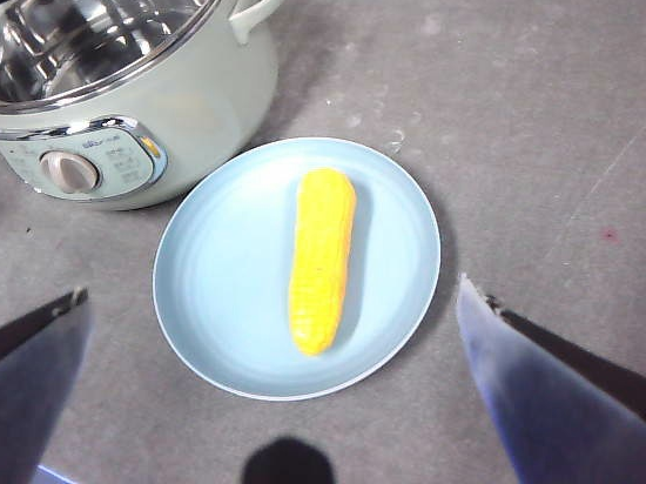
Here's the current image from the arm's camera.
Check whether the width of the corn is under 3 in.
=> yes
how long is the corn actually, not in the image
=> 5.1 in
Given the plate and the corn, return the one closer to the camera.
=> the corn
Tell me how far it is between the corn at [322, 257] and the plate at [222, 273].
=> 3.5 in
